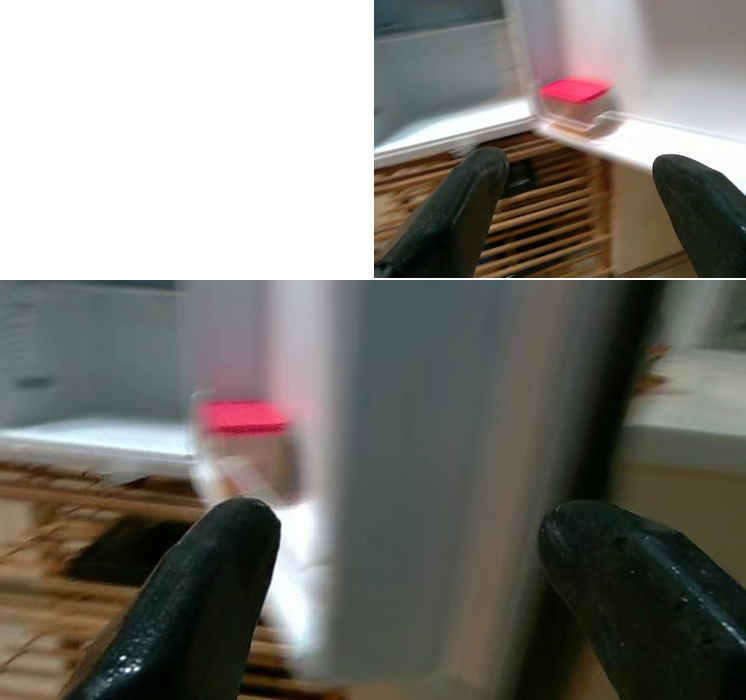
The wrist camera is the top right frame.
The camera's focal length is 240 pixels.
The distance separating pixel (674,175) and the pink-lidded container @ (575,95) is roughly 232 millimetres.
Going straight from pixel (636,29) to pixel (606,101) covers 97 millimetres.
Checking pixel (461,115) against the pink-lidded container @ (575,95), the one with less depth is the pink-lidded container @ (575,95).
